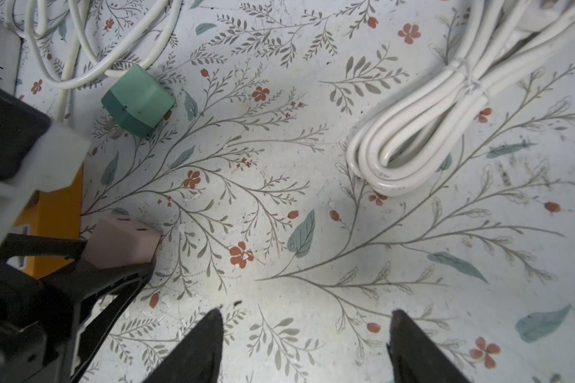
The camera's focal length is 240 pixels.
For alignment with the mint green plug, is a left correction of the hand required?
yep
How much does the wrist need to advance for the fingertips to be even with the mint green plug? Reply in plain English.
In the pointing direction, the distance still to close between the jaws and the mint green plug is 14.8cm.
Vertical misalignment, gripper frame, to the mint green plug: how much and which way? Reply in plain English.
In the tool frame, the up-or-down offset from the tool line to the mint green plug is 5.9cm up.
